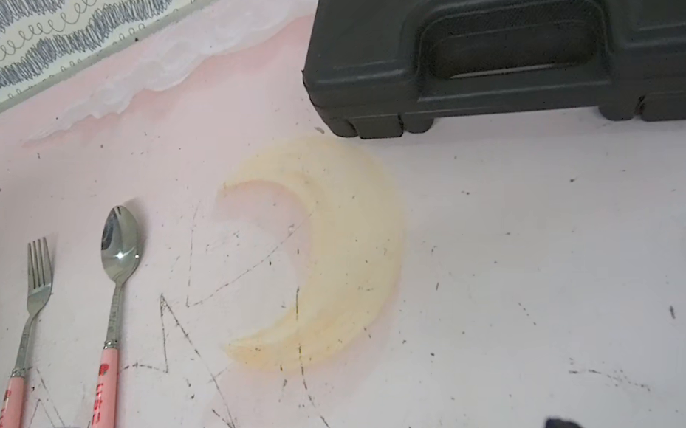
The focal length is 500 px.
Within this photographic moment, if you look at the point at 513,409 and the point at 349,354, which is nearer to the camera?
the point at 513,409

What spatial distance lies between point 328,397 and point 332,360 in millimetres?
18

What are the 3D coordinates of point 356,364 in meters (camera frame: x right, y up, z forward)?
(0.006, -0.075, 0.280)

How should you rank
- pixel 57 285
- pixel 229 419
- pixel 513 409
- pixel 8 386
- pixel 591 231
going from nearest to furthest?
1. pixel 513 409
2. pixel 591 231
3. pixel 229 419
4. pixel 8 386
5. pixel 57 285

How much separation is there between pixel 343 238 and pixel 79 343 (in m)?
0.204

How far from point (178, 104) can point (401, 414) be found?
297 mm

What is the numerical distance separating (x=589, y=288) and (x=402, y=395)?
4.15 inches

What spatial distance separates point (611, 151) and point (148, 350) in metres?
0.302

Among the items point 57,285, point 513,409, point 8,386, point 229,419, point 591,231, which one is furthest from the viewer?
point 57,285

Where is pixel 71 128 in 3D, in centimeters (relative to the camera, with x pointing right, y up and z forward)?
(-26.4, 7.8, 45.7)

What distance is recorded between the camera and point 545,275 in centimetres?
26.7

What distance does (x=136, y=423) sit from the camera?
1.009ft

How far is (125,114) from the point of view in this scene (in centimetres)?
43.8

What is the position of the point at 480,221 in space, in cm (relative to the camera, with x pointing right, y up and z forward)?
(7.7, -0.2, 29.0)

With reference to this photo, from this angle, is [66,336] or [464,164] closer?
[464,164]

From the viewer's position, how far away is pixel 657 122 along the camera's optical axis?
28.0 cm

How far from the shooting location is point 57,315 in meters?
0.365

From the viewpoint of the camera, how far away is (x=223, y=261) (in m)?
0.336

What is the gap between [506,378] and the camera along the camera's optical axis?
254mm

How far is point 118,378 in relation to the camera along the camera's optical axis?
0.325m

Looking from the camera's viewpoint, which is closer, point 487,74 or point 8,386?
point 487,74

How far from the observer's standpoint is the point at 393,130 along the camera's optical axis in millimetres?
315

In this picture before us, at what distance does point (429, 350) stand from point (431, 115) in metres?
0.126
